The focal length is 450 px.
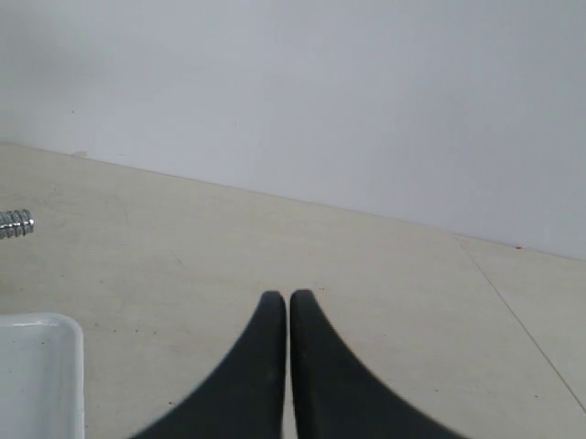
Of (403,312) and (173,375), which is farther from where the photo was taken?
(403,312)

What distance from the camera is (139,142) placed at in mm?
660

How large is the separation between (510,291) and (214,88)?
0.487 metres

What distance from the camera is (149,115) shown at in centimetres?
64.1

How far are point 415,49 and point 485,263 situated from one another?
1.065 ft

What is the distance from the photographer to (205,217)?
23.44 inches

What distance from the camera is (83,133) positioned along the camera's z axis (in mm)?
652

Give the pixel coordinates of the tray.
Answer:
(37, 365)

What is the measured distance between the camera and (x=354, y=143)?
667 mm

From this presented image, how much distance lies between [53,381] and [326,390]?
32.4 cm

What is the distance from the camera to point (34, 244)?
0.462 m

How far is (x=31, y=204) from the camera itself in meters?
0.528

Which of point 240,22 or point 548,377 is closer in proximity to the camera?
point 548,377

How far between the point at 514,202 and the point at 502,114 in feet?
0.502

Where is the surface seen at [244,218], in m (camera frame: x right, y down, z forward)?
(-0.065, 0.024, 0.618)

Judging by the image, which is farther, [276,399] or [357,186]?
[357,186]

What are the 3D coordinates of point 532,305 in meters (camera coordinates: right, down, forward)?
(0.313, 0.136, 0.591)

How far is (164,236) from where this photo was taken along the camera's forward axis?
53.2 cm

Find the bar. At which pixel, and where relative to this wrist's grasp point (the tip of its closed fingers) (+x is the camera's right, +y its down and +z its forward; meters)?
(16,223), offset (-0.245, -0.013, 0.283)
